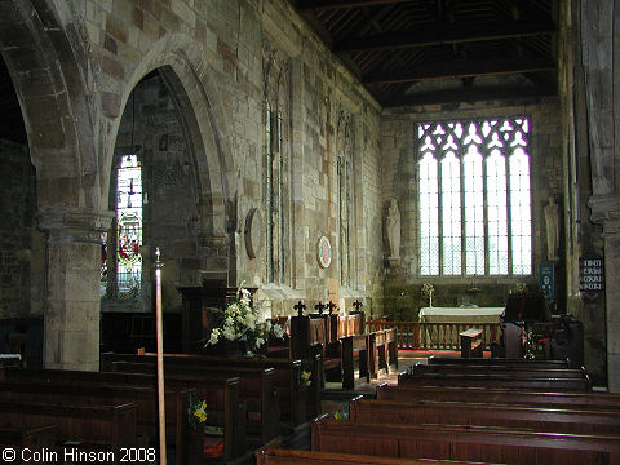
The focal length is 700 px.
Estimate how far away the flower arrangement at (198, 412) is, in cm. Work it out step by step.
Opposite edges: (197, 394), (197, 425)
True span ≈ 20.2 cm
Span in the image = 425 - 394 = 31 px
Distance from the camera = focal length × true span / span in the image = 700 × 20.2 / 31 = 456.1 cm
